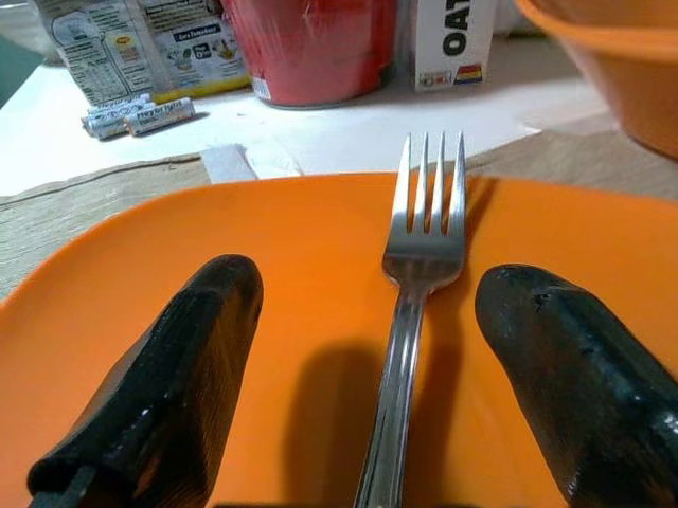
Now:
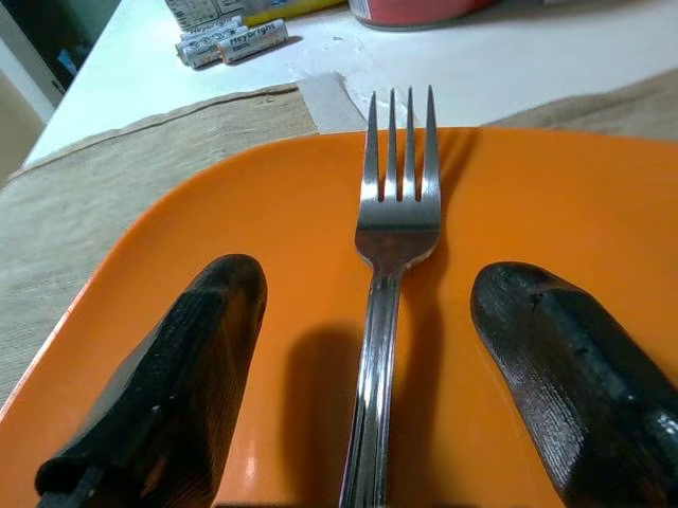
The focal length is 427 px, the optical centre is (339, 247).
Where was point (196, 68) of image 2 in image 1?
[102, 139]
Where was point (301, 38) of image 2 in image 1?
[207, 114]
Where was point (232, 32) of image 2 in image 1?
[140, 107]
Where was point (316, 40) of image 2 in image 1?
[221, 116]
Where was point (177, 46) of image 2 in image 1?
[83, 119]
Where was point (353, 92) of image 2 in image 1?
[252, 161]
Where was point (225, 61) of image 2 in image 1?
[131, 134]
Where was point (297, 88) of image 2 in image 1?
[199, 157]
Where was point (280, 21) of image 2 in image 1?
[187, 99]
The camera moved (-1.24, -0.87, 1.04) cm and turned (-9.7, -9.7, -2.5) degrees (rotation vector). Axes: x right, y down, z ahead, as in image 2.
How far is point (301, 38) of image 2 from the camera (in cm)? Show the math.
In image 1: (207, 114)
Lens distortion: small
Without the rotation = (207, 114) rotated by (9.7, 9.7, 2.5) degrees = (284, 32)
Shift in x = 284 - 301 = -17 px
Pixels from centre = 284 - 339 = -55 px
Depth = (focal length · move right - pixels from centre · move ahead) / shift = (427 · (-1.24) - (-55) · 1.04) / (-17) = (-529.48 - (-57.2)) / (-17) = -472.28 / (-17) = 27.8 cm
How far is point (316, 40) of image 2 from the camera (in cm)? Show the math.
In image 1: (221, 116)
Lens distortion: small
Without the rotation = (221, 116) rotated by (9.7, 9.7, 2.5) degrees = (298, 34)
Shift in x = 298 - 316 = -18 px
Pixels from centre = 298 - 339 = -41 px
Depth = (focal length · move right - pixels from centre · move ahead) / shift = (427 · (-1.24) - (-41) · 1.04) / (-18) = (-529.48 - (-42.64)) / (-18) = -486.84 / (-18) = 27.0 cm
